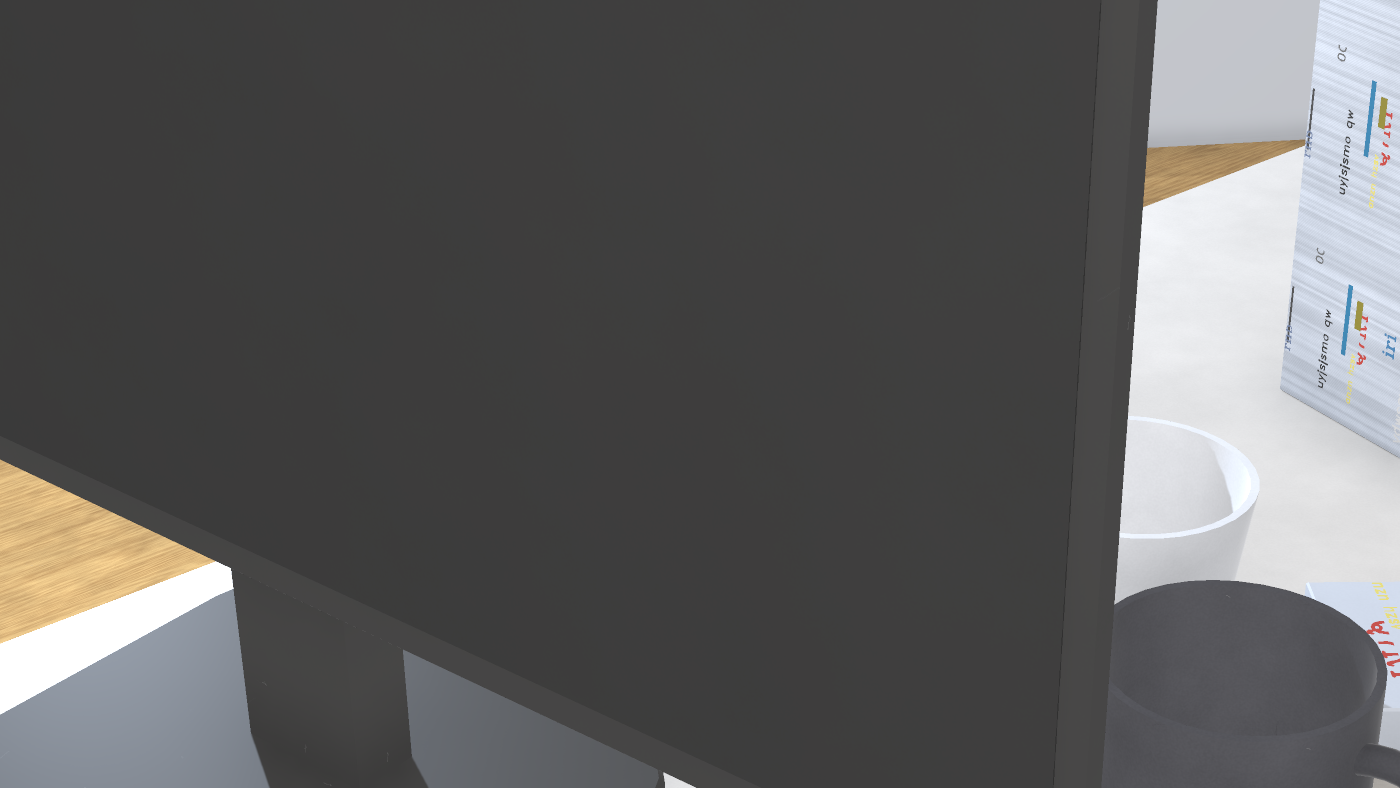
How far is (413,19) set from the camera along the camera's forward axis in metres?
0.66

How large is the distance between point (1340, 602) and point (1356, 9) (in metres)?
0.26

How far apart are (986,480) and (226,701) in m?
0.39

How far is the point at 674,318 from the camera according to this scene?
0.63 meters

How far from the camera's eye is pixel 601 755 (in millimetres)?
845

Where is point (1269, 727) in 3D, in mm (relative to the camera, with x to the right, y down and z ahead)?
(188, 110, 805)

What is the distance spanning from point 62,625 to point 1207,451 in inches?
17.32

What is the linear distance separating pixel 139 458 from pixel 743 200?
30.5cm

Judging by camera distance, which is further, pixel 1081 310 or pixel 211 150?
pixel 211 150

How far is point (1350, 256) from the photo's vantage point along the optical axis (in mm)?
1042

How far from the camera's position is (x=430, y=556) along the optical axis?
738 mm

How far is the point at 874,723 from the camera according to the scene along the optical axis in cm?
64.2

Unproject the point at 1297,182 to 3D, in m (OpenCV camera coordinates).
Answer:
(0.325, -0.115, 1.324)

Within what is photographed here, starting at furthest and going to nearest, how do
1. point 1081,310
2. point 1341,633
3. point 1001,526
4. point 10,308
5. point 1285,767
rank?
point 10,308 > point 1341,633 > point 1285,767 > point 1001,526 > point 1081,310

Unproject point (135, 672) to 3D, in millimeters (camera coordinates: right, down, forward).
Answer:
(-208, 102, 896)

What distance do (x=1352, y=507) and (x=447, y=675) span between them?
1.265 feet

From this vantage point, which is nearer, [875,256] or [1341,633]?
[875,256]

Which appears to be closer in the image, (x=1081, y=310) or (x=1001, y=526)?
(x=1081, y=310)

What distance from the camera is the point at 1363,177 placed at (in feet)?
3.36

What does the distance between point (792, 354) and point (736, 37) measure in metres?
0.08

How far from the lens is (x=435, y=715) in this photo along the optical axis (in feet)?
2.85

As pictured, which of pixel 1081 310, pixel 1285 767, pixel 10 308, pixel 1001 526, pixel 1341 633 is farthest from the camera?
pixel 10 308

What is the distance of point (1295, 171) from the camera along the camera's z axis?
1339 mm
